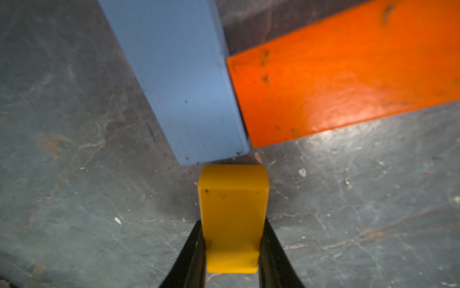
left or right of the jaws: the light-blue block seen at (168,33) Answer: left
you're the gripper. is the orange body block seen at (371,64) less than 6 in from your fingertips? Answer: yes
